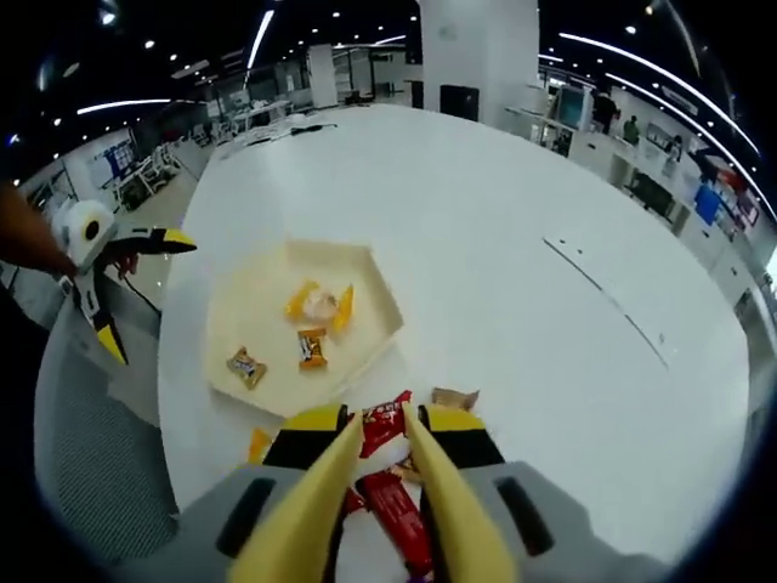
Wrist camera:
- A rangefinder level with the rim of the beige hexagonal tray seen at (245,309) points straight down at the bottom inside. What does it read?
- 1.0 inches
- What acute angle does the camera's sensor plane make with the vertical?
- 49 deg
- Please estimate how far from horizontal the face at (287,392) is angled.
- 2 deg
